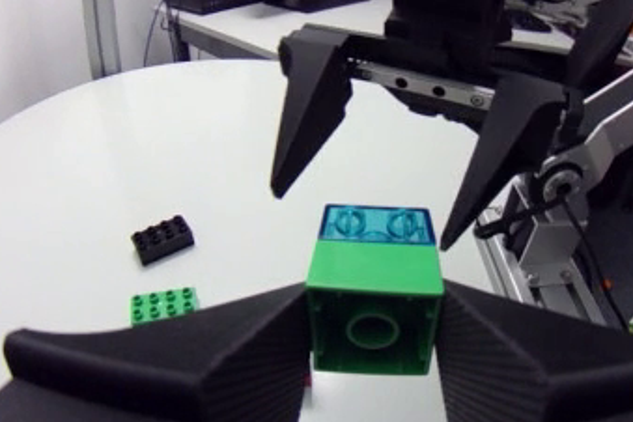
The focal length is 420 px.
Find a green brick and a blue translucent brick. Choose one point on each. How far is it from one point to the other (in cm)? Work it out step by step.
Green brick: pixel (376, 307), depth ~ 9.8 cm
Blue translucent brick: pixel (376, 225), depth ~ 11.6 cm
Difference in the image plane ~ 1.8 cm
Depth difference = 11.6 - 9.8 = 1.8 cm
Total distance = sqrt(difference in the image plane**2 + depth difference**2) = sqrt(1.8**2 + 1.8**2) = 2.5 cm
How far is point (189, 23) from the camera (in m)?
1.12
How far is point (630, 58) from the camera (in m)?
1.28
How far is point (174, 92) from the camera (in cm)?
71.1
